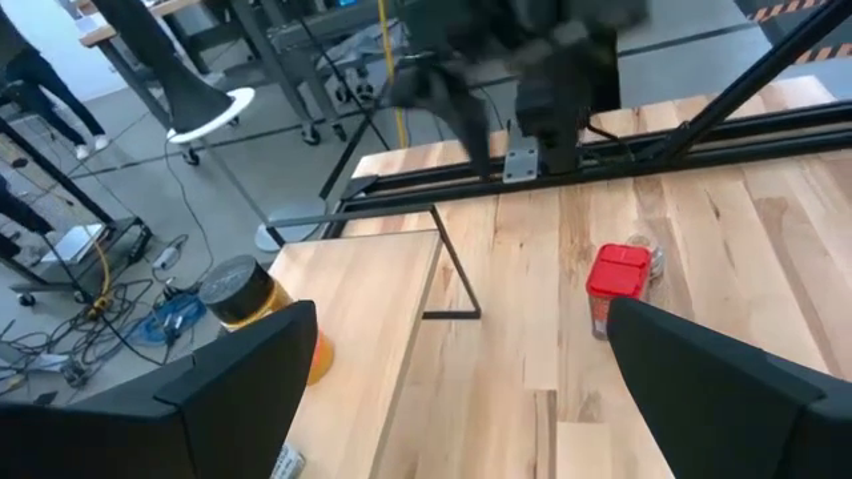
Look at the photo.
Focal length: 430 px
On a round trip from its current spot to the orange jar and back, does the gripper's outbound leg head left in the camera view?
yes
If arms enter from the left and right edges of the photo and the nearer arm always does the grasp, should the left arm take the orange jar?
yes
